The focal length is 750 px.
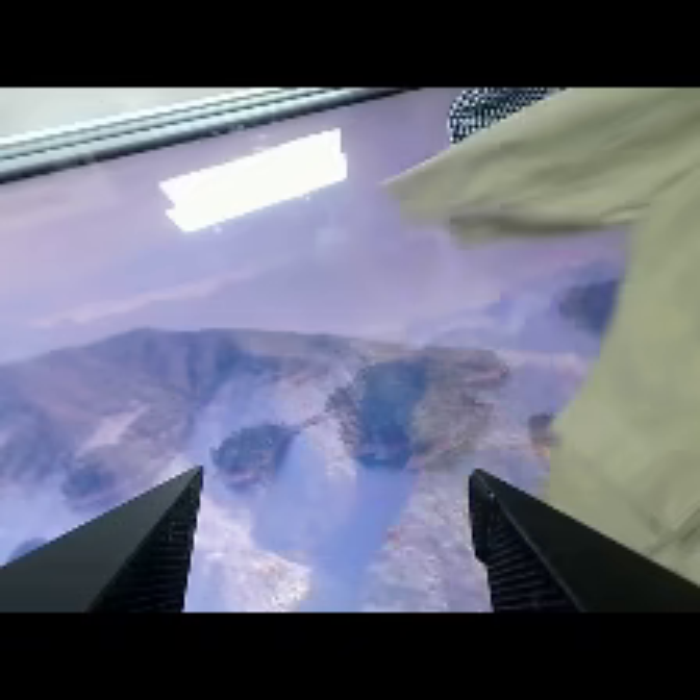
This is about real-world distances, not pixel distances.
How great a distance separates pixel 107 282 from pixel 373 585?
0.316 metres

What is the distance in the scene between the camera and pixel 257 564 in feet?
1.550

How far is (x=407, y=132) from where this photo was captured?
2.637 ft

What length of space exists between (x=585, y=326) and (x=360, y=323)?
0.658 feet

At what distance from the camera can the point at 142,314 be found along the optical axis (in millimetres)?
586

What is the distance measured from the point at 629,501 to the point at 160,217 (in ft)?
1.448

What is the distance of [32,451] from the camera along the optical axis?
0.495 meters

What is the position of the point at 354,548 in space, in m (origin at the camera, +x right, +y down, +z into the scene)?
(0.019, 0.121, 0.489)

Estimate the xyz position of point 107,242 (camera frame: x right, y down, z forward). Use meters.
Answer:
(-0.183, -0.101, 0.630)

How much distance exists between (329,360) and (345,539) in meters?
0.150

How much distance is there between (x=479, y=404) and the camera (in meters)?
0.580

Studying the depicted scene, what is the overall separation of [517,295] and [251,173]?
0.274 meters

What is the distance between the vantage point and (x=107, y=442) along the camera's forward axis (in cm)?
50.9

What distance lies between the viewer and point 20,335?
1.819 feet

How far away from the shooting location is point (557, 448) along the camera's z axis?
1.847 feet

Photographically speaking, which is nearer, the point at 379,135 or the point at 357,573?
the point at 357,573

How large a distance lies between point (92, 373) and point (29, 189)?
223 mm

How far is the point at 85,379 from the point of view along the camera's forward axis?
537 mm

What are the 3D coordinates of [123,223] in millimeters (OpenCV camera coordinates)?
(-175, -120, 647)

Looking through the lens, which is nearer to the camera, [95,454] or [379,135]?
[95,454]

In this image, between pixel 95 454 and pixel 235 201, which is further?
pixel 235 201
